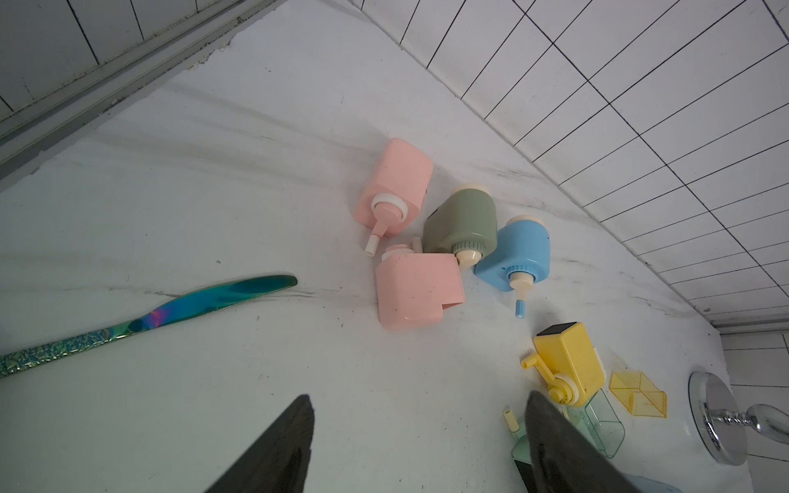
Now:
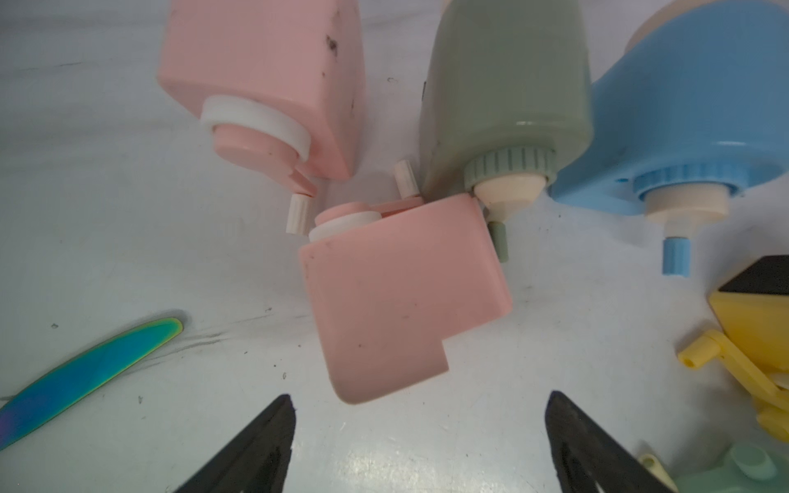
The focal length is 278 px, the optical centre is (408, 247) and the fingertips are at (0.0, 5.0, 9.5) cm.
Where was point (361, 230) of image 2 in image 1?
[417, 254]
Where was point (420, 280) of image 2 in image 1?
[436, 279]
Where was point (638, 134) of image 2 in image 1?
[509, 252]
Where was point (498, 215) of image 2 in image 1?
[461, 267]
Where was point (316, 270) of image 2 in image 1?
[400, 264]
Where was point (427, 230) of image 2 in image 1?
[441, 262]
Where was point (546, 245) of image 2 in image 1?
[471, 294]
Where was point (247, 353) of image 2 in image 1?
[325, 307]
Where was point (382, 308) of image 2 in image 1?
[422, 285]
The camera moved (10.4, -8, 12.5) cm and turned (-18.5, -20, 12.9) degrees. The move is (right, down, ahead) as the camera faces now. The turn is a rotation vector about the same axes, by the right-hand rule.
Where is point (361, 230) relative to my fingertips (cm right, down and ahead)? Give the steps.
Same point in image 1: (417, 254)
Lens distortion: small
Corrected for the turn = (417, 254) rotated by (18.5, 20, -12.9) degrees = (513, 144)
Parallax in x = 513 - 361 = 152 px
Pixels from centre = 513 - 408 = 105 px
Depth = (focal length · move right - pixels from centre · move ahead) / parallax = (278 · 10.4 - 105 · 12.5) / 152 = (2891.2 - 1312.5) / 152 = 1578.7 / 152 = 10.4 cm
Right of the camera = (x - centre x) · depth / focal length = (361 - 408) · 10.4 / 278 = -1.8 cm
Down from the camera = (y - centre y) · depth / focal length = (230 - 247) · 10.4 / 278 = -0.6 cm
Offset = (right, down, depth) - fingertips = (-1.8, -0.6, 10.4) - (0.0, 5.0, 9.5) = (-1.8, -5.6, 0.9) cm
Between the fingers? no
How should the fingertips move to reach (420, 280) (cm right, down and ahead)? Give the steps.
Same point in image 1: (436, 279)
Lens distortion: small
Corrected for the turn = (436, 279) rotated by (18.5, 20, -12.9) degrees = (540, 166)
Parallax in x = 540 - 420 = 120 px
Pixels from centre = 540 - 408 = 132 px
Depth = (focal length · move right - pixels from centre · move ahead) / parallax = (278 · 10.4 - 132 · 12.5) / 120 = (2891.2 - 1650) / 120 = 1241.2 / 120 = 10.3 cm
Right of the camera = (x - centre x) · depth / focal length = (420 - 408) · 10.3 / 278 = 0.4 cm
Down from the camera = (y - centre y) · depth / focal length = (280 - 247) · 10.3 / 278 = 1.2 cm
Offset = (right, down, depth) - fingertips = (0.4, 1.2, 10.3) - (0.0, 5.0, 9.5) = (0.4, -3.8, 0.8) cm
Between the fingers? no
